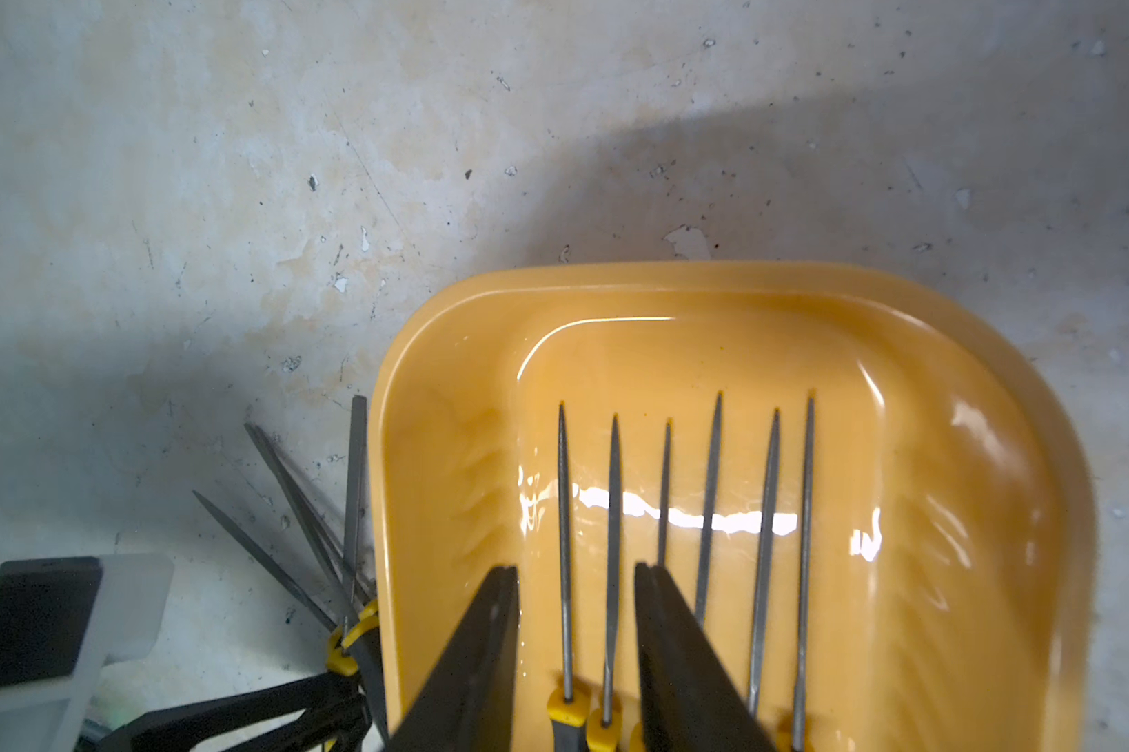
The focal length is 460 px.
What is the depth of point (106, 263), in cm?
27.8
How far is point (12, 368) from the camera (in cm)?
32.7
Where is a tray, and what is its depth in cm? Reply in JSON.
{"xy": [433, 498], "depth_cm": 15.7}
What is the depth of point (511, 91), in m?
0.181
